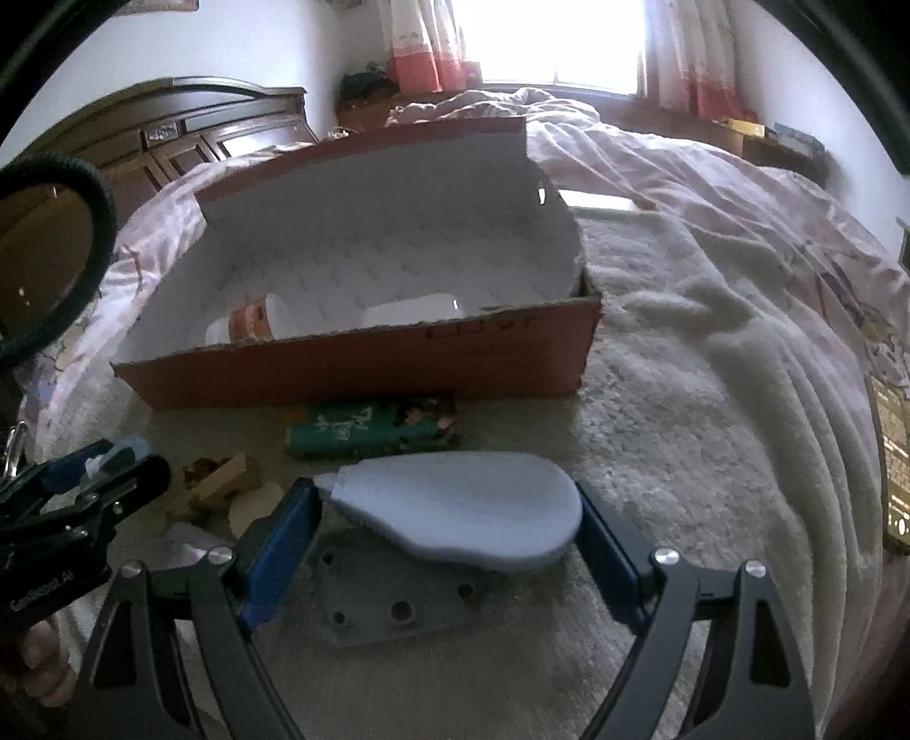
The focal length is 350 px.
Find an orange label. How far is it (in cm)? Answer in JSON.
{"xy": [253, 318], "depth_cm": 14.9}
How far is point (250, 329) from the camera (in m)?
0.147
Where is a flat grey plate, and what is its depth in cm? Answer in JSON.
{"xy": [393, 597], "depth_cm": 10.4}
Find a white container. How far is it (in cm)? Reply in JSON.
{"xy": [414, 307], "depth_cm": 16.6}
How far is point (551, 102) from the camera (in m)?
0.834
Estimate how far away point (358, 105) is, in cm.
171.3
